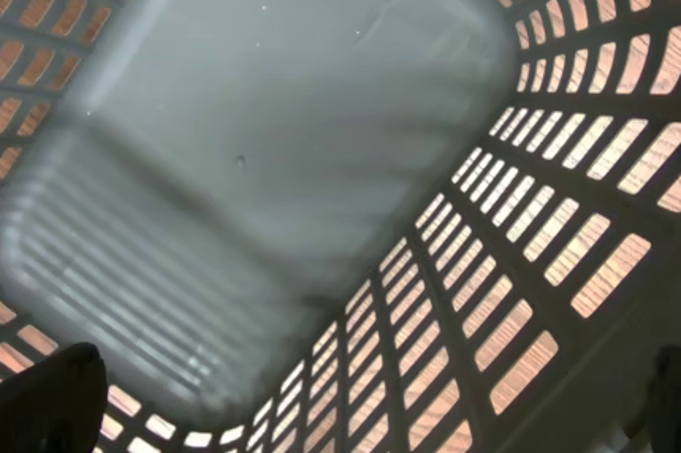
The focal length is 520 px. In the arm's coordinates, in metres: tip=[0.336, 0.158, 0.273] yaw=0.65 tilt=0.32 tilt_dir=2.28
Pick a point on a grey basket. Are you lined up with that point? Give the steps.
Grey basket: at (659, 176)
Where the gripper would land: (374, 190)
Error right in the image: about 0.083 m
Error up in the image: about 0.032 m
Image right, in the arm's axes = (cos(yaw), sin(yaw)) = (cos(0.65), sin(0.65)) = (0.796, 0.605)
Image up, in the arm's axes = (-sin(yaw), cos(yaw)) = (-0.605, 0.796)
Move = error right * image right + error up * image up = 0.083 * (0.796, 0.605) + 0.032 * (-0.605, 0.796) = (0.047, 0.076) m
New position = tip + move = (0.336, 0.158) + (0.047, 0.076) = (0.383, 0.234) m
Distance to move = sqrt(0.047^2 + 0.076^2) = 0.089 m
Lined up (within 0.02 m)? 0.089 >= 0.02, so no
